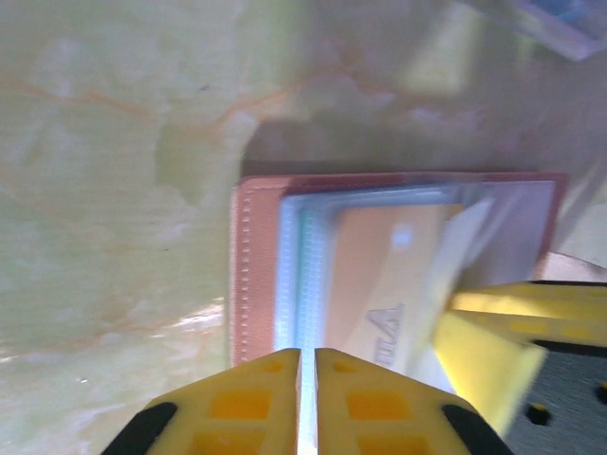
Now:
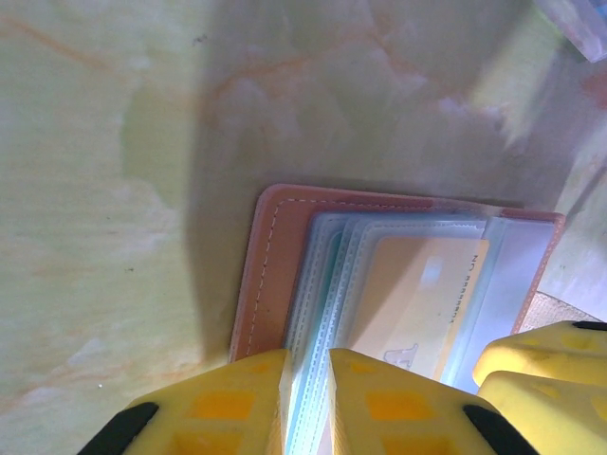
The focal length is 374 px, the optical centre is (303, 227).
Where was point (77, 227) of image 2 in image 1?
[129, 219]
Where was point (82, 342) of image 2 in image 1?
[136, 302]
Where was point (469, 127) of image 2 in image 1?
[447, 129]
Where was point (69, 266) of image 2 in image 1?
[126, 246]
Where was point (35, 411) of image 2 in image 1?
[108, 350]
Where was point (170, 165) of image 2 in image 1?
[189, 175]
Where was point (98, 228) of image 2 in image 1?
[143, 220]
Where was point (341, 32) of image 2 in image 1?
[311, 69]
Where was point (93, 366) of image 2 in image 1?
[144, 320]
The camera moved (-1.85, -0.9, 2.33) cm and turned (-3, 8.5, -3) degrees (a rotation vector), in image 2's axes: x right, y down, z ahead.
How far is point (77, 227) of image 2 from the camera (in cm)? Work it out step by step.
Match in image 1: (129, 219)
Lens distortion: small
With the camera's turn undone = (129, 219) rotated by (3, -8.5, 3) degrees = (56, 186)
Shift in y = 186 − 227 = -41 px
Pixels from centre = 186 − 227 = -41 px
Depth = (focal length × move down − pixels from centre × move ahead) / shift = (374 × (-0.9) − (-41) × 2.33) / (-41) = (-336.6 − (-95.53)) / (-41) = -241.07 / (-41) = 5.9 cm
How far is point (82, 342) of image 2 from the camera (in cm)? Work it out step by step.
Match in image 1: (136, 302)
Lens distortion: small
With the camera's turn undone = (136, 302) rotated by (3, -8.5, 3) degrees = (62, 276)
Shift in y = 276 − 342 = -66 px
Pixels from centre = 276 − 227 = 49 px
Depth = (focal length × move down − pixels from centre × move ahead) / shift = (374 × (-0.9) − 49 × 2.33) / (-66) = (-336.6 − 114.17) / (-66) = -450.77 / (-66) = 6.8 cm
